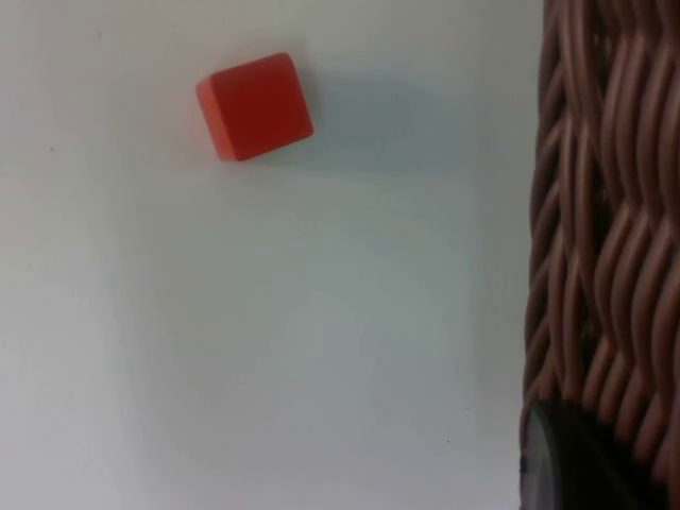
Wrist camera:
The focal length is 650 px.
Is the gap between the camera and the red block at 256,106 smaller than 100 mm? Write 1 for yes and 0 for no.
0
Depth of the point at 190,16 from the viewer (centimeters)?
about 23.4 cm
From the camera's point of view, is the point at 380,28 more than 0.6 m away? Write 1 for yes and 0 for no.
0
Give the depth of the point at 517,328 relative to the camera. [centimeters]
about 31.0 cm
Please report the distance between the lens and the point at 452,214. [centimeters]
about 28.7 cm
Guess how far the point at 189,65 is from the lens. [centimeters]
about 23.6 cm
